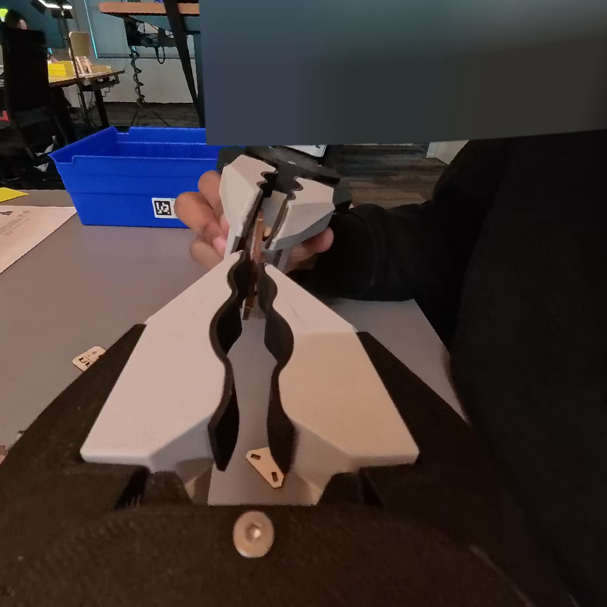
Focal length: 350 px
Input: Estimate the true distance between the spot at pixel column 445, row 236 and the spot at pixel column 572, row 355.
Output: 7.2 in.
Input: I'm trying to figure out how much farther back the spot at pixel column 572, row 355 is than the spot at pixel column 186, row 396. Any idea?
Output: 5.4 in.
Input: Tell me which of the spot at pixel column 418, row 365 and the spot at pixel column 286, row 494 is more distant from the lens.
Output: The spot at pixel column 418, row 365.
